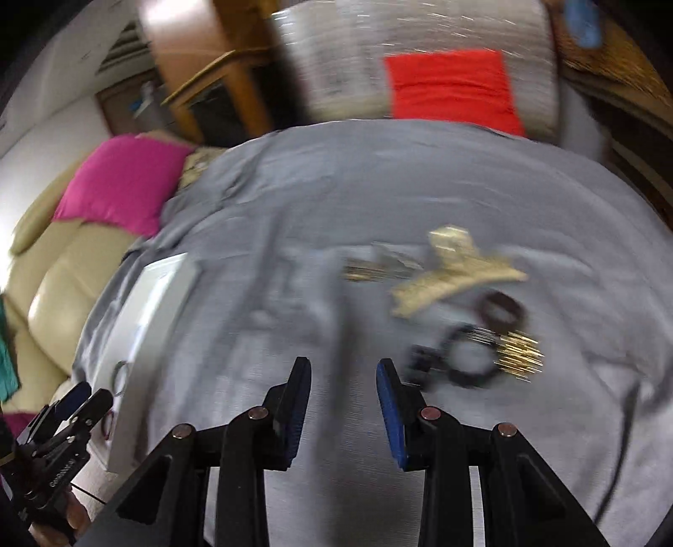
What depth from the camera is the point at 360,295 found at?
0.856ft

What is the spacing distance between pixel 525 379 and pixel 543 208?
26.3 cm

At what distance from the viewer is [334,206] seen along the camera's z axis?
0.401 metres

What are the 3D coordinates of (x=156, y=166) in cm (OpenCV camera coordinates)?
(-53.5, -37.9, 54.0)

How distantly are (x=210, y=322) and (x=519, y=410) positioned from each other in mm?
336

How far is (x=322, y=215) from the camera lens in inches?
15.44

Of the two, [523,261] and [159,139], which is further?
[159,139]

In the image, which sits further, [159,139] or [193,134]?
[193,134]

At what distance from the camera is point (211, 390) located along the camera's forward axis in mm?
231

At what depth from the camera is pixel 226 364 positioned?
0.247m

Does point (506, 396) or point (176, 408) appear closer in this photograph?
point (506, 396)

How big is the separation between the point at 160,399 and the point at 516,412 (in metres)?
0.365

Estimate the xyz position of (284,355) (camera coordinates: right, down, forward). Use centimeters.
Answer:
(-5.3, 5.6, 23.7)

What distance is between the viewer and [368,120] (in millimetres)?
570

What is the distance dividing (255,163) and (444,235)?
56.6cm

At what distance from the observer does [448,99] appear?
0.536m

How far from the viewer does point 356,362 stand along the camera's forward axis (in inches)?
8.38
